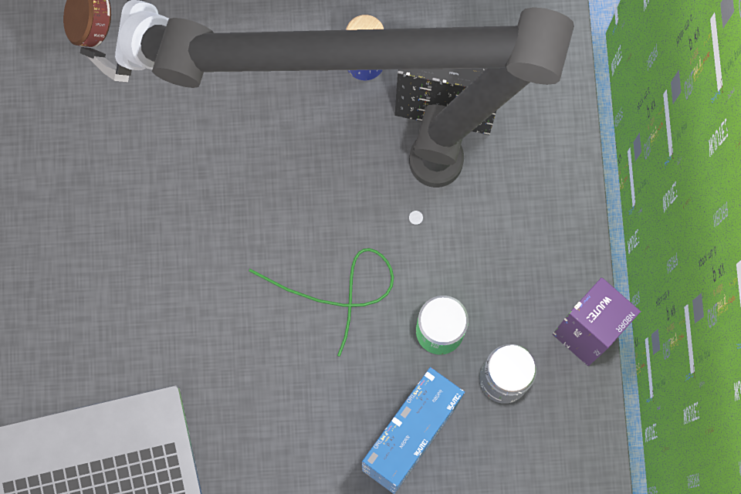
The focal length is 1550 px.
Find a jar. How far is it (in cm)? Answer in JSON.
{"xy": [508, 373], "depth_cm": 223.9}
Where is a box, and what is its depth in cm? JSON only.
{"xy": [596, 322], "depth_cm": 218.8}
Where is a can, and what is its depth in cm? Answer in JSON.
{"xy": [441, 324], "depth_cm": 228.0}
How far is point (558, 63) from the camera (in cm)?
180.2
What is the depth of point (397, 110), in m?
2.428
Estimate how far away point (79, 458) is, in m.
2.335
